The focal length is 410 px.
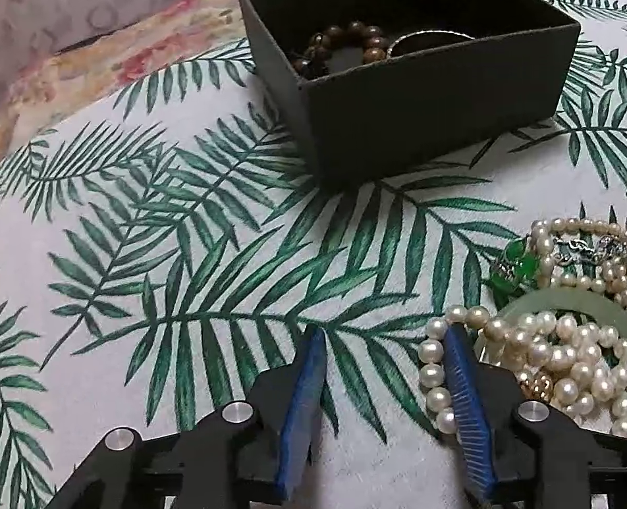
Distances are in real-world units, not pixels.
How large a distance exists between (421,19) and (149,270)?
0.721 feet

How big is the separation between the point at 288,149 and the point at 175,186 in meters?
0.058

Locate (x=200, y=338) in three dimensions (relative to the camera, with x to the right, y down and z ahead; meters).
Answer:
(-0.042, 0.030, 0.142)

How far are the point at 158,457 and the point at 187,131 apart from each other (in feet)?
0.576

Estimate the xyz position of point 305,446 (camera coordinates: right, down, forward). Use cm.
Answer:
(-0.3, 4.4, 8.6)

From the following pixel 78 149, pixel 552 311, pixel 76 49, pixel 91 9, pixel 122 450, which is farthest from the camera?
pixel 91 9

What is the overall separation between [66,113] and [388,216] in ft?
3.321

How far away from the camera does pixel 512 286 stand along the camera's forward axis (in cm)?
12.3

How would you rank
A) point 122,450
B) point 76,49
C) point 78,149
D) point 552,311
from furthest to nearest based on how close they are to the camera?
point 76,49 → point 78,149 → point 552,311 → point 122,450

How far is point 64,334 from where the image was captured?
0.498 ft

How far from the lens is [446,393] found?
0.115 m

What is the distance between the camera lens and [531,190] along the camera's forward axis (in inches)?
5.96

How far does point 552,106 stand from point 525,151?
0.103 feet

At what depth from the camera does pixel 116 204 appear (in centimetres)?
18.7

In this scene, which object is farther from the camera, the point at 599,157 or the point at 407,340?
the point at 599,157

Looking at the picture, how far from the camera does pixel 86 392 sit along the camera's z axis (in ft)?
0.448

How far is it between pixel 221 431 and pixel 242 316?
6.8 cm

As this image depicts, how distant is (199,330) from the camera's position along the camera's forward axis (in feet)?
0.470

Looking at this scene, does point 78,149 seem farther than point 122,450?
Yes

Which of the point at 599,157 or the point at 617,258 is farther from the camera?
the point at 599,157

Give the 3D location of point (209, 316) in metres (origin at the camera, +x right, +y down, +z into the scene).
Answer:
(-0.039, 0.023, 0.146)

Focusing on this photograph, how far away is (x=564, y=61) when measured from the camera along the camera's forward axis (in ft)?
0.457

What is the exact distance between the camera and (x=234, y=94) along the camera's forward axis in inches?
8.65
